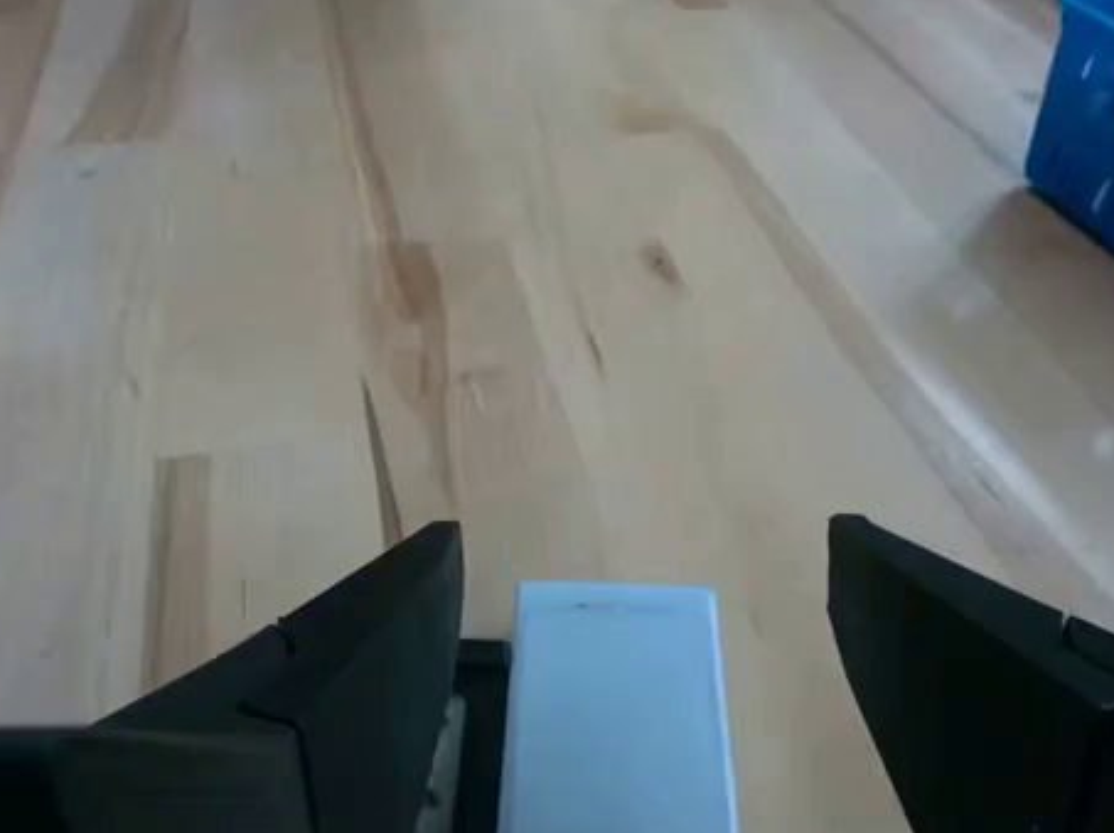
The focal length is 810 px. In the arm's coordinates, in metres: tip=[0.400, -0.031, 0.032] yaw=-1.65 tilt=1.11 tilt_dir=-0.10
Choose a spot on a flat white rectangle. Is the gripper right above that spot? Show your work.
Flat white rectangle: pixel (616, 728)
Where the gripper would land: (645, 668)
Error right in the picture ≈ -0.005 m
Error up in the picture ≈ -0.010 m
Picture right, in the arm's axes = (cos(yaw), sin(yaw)) = (cos(-1.65), sin(-1.65)) = (-0.079, -0.997)
Picture up, in the arm's axes = (-sin(yaw), cos(yaw)) = (0.997, -0.079)
Move = error right × picture right + error up × picture up = -0.005 × (-0.079, -0.997) + (-0.010) × (0.997, -0.079) = (-0.010, 0.006) m
Goal = tip + move = (0.400, -0.031) + (-0.010, 0.006) = (0.390, -0.025) m
Distance to move = √((-0.010)² + 0.006²) = 0.012 m
Lined up (within 0.02 m)? 0.012 < 0.02, so yes
